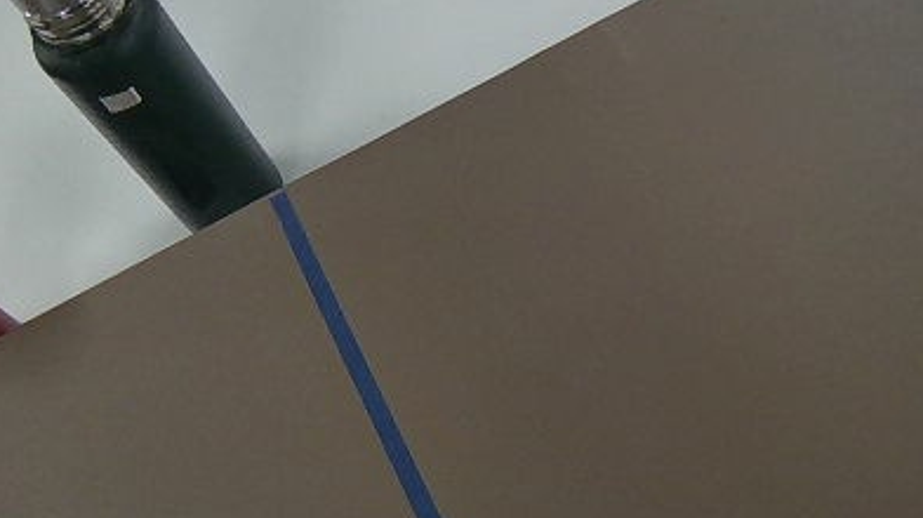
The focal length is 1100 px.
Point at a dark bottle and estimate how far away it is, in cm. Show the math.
Pixel: (109, 43)
Opposite edges: (82, 111), (182, 40)
Size in pixels = sqrt((182 - 82)^2 + (111 - 40)^2) = 123 px
True size: about 6.4 cm
Depth = focal length * true size / size in pixels = 1100 * 6.4 / 123 = 57.2 cm
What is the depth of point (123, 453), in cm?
54.9
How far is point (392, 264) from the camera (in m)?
0.58
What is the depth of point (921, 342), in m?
0.51
